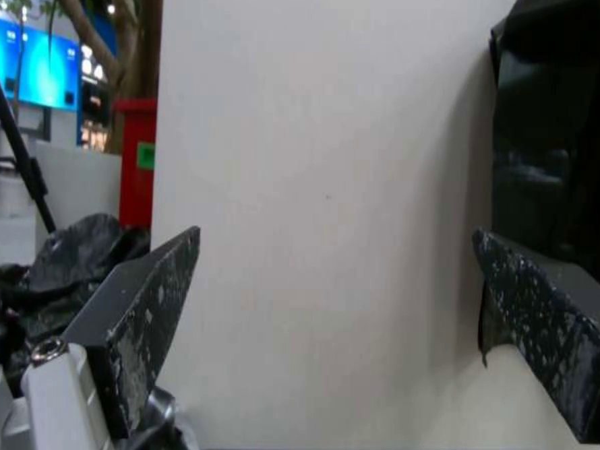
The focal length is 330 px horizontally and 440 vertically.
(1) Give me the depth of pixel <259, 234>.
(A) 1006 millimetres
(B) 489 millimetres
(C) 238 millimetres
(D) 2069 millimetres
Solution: (B)
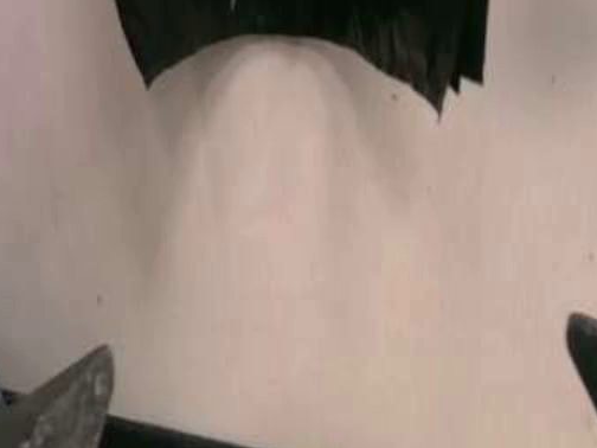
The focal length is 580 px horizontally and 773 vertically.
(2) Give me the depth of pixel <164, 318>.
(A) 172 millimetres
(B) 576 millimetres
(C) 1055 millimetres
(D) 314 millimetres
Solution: (B)
